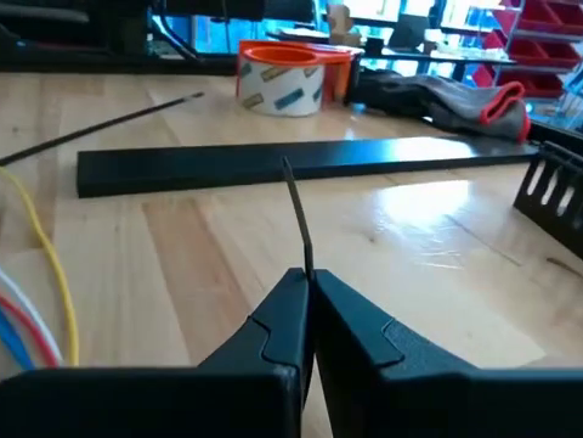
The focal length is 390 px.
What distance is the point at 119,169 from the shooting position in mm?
236

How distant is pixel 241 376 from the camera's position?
0.034 m

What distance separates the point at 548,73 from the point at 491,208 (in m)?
4.201

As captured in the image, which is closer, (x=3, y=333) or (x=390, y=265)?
(x=3, y=333)

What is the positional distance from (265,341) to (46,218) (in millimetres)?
180

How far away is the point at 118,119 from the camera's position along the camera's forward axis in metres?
0.340

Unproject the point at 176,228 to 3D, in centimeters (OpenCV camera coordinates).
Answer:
(-6.0, 0.5, 20.3)

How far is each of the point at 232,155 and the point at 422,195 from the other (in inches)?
5.34

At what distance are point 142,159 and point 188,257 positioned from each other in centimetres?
10.2

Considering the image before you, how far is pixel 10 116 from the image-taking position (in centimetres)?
32.0

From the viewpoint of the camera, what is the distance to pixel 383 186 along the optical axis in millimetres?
283

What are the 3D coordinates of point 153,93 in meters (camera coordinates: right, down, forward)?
(-0.155, -0.141, 0.437)

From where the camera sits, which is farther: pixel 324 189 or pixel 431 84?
pixel 431 84

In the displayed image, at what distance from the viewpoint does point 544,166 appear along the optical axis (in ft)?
0.836

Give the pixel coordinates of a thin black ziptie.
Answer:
(301, 225)

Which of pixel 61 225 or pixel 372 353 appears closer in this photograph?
pixel 372 353

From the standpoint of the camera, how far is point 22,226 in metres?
0.187

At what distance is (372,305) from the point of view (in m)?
0.082
